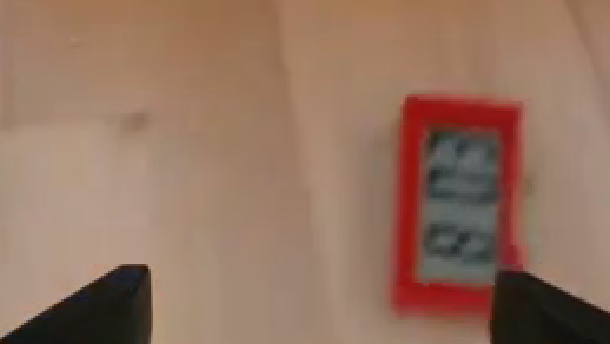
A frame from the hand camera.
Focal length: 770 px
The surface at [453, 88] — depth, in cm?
Approx. 24.6cm.
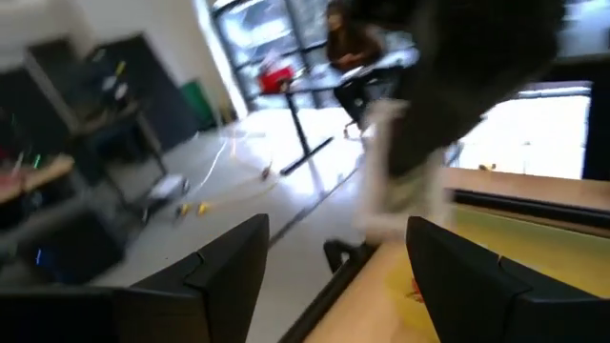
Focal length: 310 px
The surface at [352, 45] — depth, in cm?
Approx. 234.1cm.
